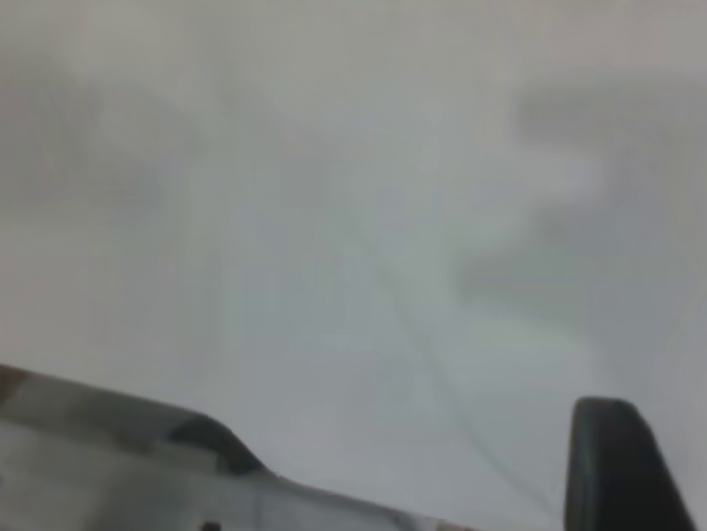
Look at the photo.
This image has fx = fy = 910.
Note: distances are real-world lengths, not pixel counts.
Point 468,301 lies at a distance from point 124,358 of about 0.183 metres.
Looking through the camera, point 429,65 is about 0.436 metres away.
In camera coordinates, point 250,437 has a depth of 0.481 metres.
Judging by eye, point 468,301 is 0.454 metres from the camera.
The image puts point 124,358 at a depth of 0.483 metres.
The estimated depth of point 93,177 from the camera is 0.468 metres.
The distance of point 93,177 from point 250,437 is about 0.157 metres.
